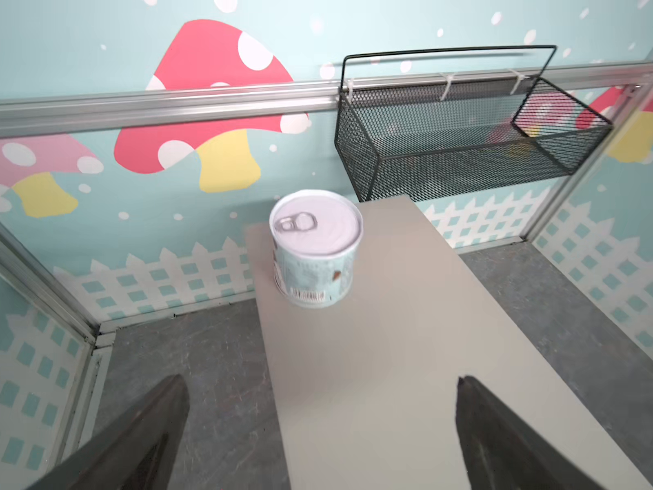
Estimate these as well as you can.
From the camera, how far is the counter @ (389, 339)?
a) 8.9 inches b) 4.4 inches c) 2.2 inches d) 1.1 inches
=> a
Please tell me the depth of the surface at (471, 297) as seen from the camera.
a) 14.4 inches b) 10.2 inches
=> b
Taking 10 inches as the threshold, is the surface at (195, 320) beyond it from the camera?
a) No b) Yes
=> b
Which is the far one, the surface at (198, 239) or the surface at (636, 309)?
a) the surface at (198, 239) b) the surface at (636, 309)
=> b
